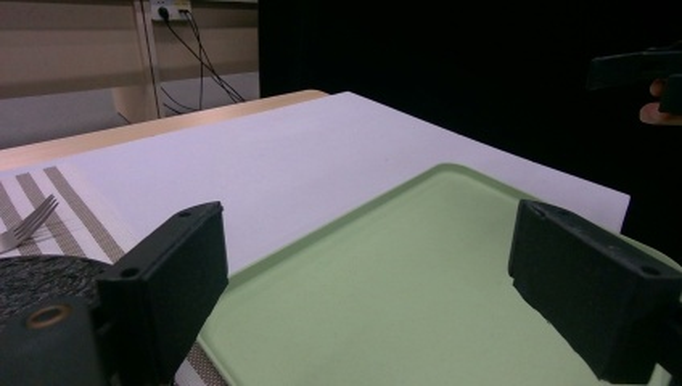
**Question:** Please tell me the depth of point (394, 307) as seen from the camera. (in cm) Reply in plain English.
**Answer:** That's 26.7 cm.

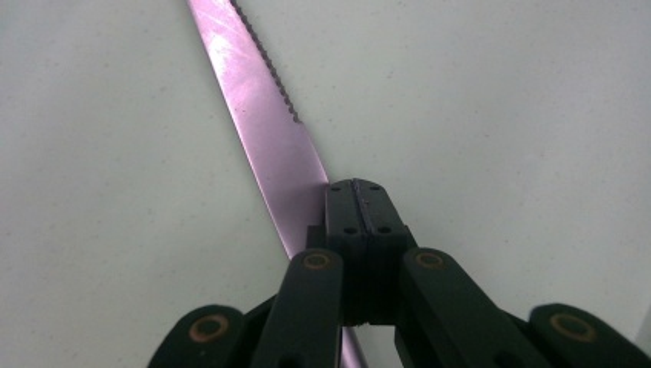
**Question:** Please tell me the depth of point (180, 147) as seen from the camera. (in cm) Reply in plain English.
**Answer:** That's 10.8 cm.

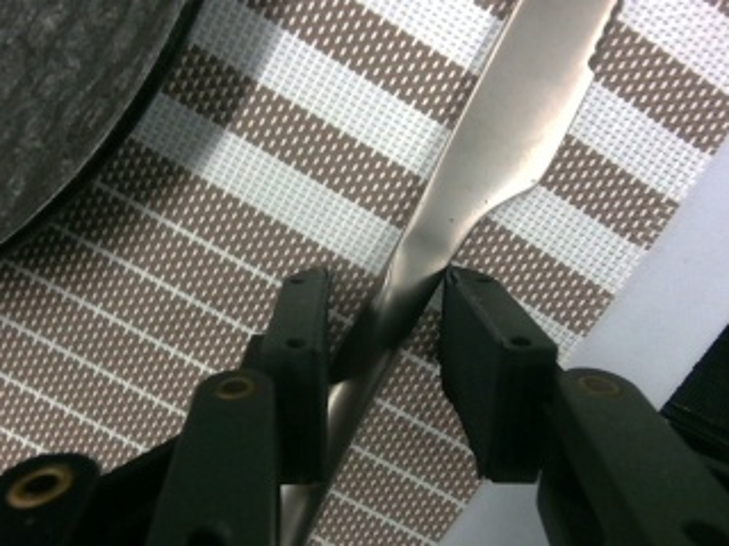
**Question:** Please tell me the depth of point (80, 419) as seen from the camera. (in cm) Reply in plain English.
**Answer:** That's 11.4 cm.

